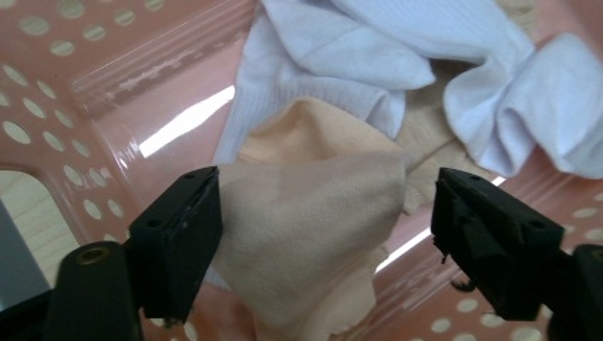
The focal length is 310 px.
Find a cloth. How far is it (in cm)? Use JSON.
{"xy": [317, 56], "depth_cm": 13.4}
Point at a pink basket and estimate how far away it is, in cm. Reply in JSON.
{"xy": [118, 73], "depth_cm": 15.5}
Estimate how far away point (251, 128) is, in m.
0.153
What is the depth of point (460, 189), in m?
0.085
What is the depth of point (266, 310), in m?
0.096
